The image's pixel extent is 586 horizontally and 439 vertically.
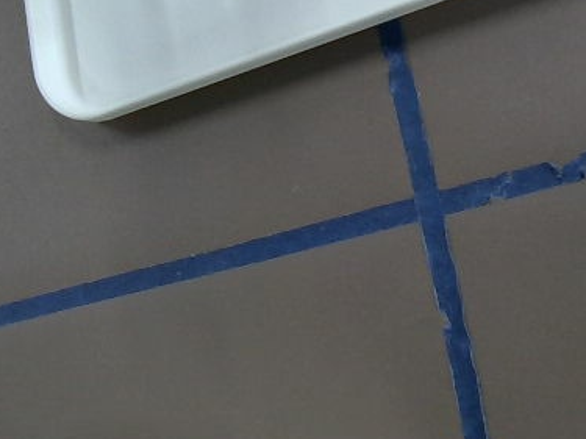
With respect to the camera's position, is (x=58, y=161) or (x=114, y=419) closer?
(x=114, y=419)

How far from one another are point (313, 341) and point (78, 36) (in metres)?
0.186

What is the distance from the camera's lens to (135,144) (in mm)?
340

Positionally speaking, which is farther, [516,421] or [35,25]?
[35,25]

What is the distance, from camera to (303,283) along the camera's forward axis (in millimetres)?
297

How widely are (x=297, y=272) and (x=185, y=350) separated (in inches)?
2.44

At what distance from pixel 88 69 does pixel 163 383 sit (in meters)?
0.150

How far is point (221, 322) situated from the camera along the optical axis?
31.0 cm

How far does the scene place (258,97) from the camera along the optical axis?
1.038 ft

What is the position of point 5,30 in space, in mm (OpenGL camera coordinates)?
(-142, 94, -382)

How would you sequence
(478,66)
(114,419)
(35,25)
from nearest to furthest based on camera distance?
(478,66)
(114,419)
(35,25)

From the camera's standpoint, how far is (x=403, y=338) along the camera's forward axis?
27.6cm

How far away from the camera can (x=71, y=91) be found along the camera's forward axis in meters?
0.349

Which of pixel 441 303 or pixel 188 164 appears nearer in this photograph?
pixel 441 303

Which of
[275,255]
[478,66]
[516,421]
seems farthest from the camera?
[275,255]

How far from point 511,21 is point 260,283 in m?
0.145

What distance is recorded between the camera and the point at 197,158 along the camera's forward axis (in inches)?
12.81

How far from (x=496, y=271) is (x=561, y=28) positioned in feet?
0.309

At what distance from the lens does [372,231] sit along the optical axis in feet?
0.942

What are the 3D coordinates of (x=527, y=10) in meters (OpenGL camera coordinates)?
(0.089, 0.080, -0.273)

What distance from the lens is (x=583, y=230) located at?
25.3 centimetres

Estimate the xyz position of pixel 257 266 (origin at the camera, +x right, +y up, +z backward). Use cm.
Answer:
(-1.5, -2.0, -30.6)

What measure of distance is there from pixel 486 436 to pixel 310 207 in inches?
4.52
